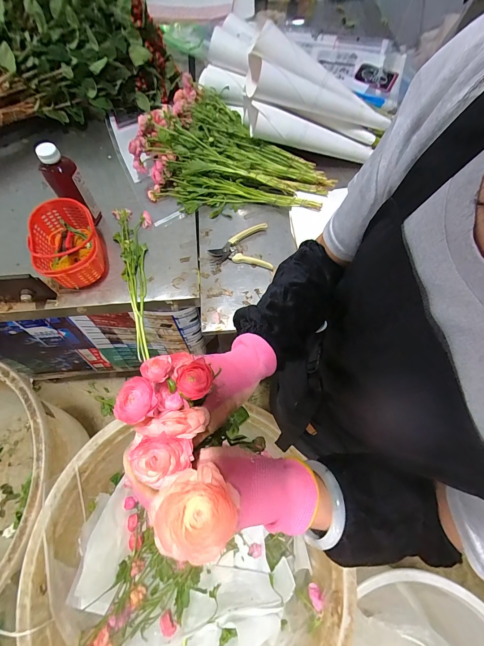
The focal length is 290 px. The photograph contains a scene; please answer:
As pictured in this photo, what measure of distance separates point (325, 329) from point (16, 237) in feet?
2.75

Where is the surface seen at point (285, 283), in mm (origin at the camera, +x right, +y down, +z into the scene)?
(54, -49, 361)

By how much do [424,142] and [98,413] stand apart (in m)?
1.50

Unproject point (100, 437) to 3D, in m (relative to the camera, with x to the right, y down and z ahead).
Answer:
(-0.374, 0.302, 0.768)

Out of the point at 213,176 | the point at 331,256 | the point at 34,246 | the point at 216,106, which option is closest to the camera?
the point at 331,256

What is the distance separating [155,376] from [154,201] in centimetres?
76.3

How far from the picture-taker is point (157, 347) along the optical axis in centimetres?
104.6

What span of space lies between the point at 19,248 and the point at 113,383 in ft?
2.70

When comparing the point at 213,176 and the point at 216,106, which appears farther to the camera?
the point at 216,106

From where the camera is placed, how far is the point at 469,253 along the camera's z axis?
18.7 centimetres

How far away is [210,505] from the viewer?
0.600ft

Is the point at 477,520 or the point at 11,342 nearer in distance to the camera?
the point at 477,520

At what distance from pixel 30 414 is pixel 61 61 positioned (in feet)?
3.63

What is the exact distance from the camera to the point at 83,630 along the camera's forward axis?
27.65 inches

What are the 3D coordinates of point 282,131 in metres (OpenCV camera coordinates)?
(0.113, -0.541, 0.820)

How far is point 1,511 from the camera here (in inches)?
47.13

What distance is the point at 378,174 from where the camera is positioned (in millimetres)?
264

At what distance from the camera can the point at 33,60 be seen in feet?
3.03

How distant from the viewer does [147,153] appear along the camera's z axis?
32.98 inches

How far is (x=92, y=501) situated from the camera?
83.0 centimetres

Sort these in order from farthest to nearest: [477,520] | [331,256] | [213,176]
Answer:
[213,176] → [331,256] → [477,520]

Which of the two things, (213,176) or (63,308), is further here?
(213,176)

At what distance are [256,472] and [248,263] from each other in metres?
0.58
